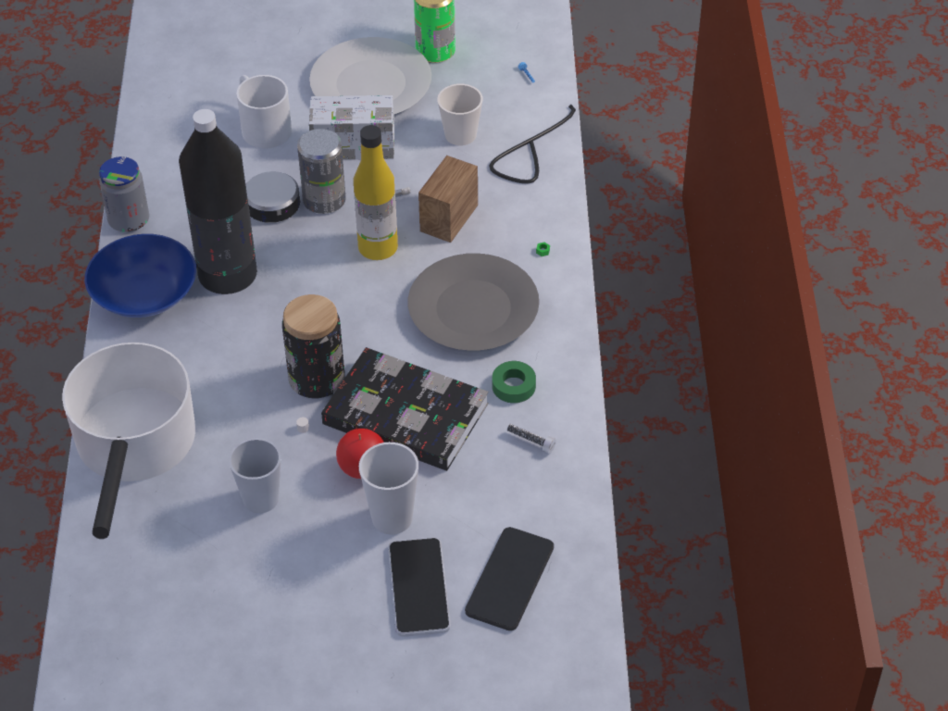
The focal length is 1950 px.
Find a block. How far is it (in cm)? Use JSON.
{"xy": [448, 198], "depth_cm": 288.0}
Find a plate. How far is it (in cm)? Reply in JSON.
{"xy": [473, 301], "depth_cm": 285.3}
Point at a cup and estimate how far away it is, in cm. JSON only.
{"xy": [390, 485], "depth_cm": 259.5}
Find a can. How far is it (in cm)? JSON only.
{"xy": [272, 196], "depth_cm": 295.4}
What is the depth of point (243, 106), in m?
3.024
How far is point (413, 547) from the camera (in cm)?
256.3
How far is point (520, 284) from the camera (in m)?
2.861
